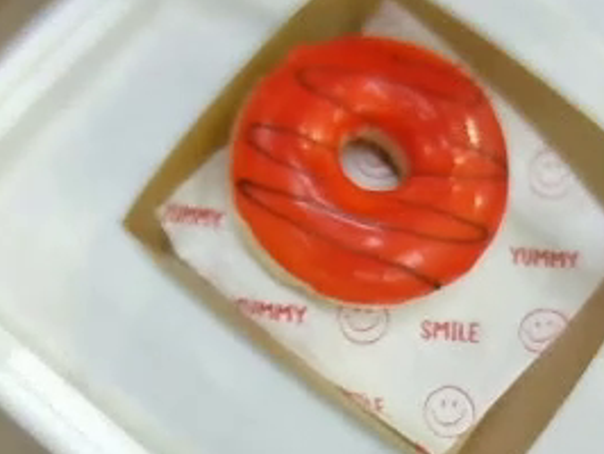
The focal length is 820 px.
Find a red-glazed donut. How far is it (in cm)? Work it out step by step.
Pixel: (368, 248)
Edges: (232, 171), (507, 171)
Apparent size = 507 - 232 = 275 px
Physical size ≈ 8.9 cm
Distance = focal length × physical size / apparent size = 820 × 8.9 / 275 = 26.5 cm
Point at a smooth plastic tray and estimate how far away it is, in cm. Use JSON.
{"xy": [12, 259], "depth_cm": 26.5}
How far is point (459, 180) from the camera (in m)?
0.25
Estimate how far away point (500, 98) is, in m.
0.28
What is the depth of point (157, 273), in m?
0.27
